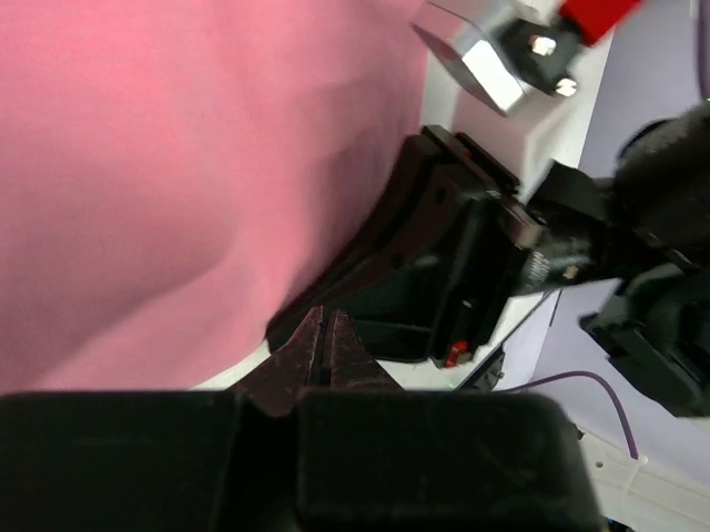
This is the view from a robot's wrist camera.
Check if the spot at column 172, row 365 is closer to camera than the spot at column 692, row 98. Yes or no? yes
Along the viewing direction, how far away is the spot at column 554, row 19? 13.9 cm
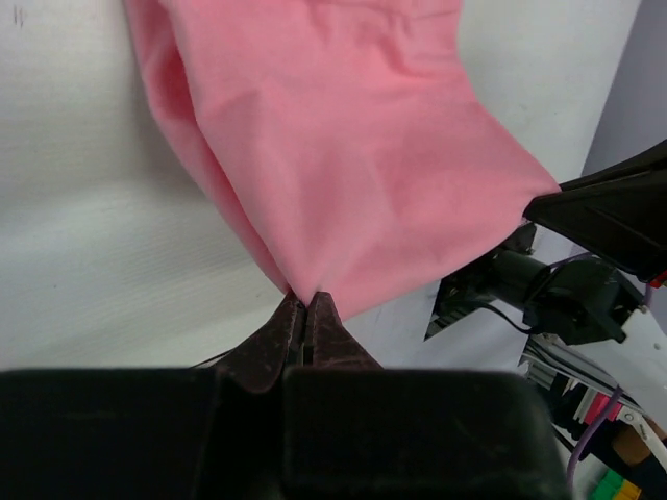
Check if the spot at column 637, row 454 is closer to camera than the spot at column 538, row 71. Yes or no? no
Along the viewing direction, how far away is the spot at column 92, row 354? 22.6 cm
